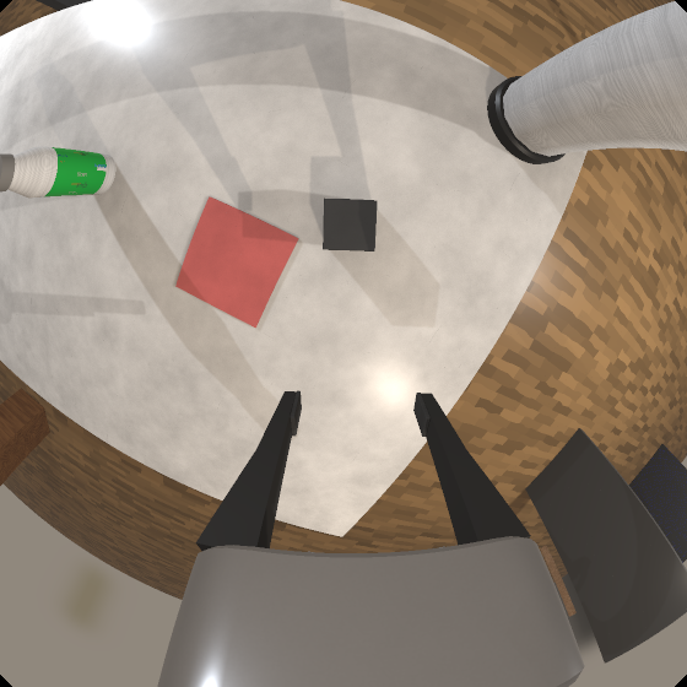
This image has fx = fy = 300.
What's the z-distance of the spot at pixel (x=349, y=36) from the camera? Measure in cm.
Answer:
Roughly 16.3 cm.
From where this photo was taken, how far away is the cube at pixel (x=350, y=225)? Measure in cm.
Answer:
Roughly 20.2 cm.
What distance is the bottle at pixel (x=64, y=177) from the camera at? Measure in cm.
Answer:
Roughly 14.2 cm.
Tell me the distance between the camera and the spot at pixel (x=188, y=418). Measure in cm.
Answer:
Roughly 32.0 cm.
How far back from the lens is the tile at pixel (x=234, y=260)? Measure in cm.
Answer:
Roughly 24.6 cm.
